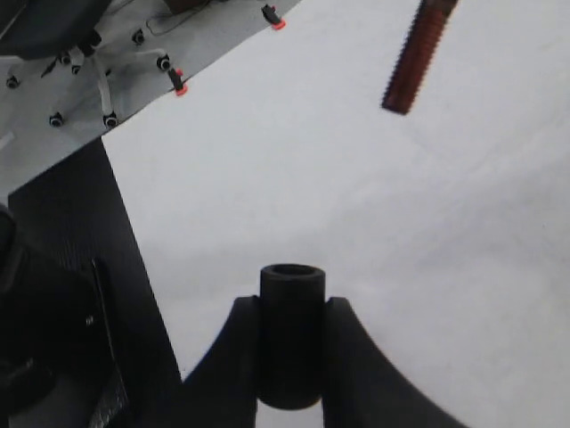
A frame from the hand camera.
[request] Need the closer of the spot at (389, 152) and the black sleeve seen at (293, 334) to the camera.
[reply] black sleeve seen at (293, 334)
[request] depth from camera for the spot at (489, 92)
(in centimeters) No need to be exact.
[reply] 43
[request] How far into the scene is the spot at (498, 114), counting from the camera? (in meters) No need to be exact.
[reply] 0.41
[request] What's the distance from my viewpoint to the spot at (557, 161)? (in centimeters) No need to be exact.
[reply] 37
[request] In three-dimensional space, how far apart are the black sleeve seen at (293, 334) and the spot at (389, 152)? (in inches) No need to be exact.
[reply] 14
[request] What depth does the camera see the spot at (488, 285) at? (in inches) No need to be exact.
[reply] 13
